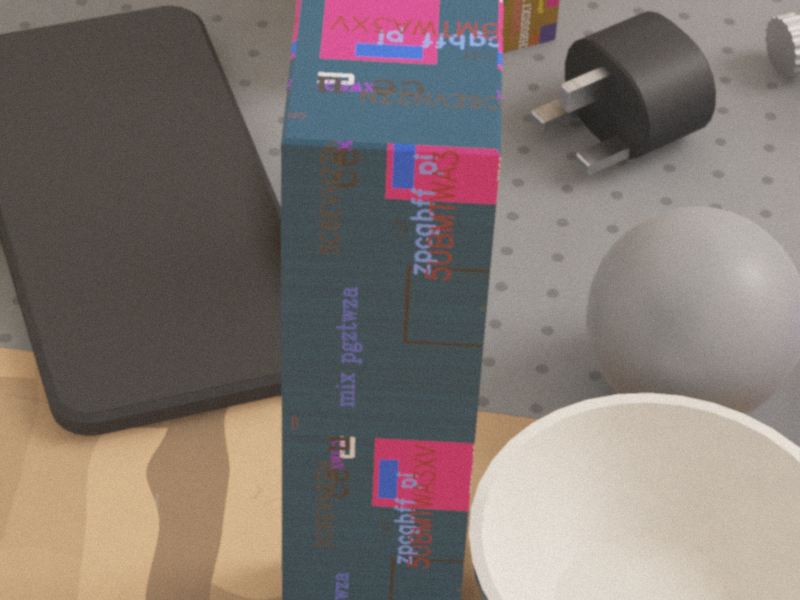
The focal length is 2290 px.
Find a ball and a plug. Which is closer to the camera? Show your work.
Ball: pixel (696, 310), depth ≈ 56.6 cm
Plug: pixel (632, 90), depth ≈ 65.7 cm
Depths: 56.6 < 65.7
Closer to the camera: ball
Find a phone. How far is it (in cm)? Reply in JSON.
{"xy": [136, 222], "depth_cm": 64.0}
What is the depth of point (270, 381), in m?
0.602
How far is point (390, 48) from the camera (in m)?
0.427
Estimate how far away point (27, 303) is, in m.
0.618
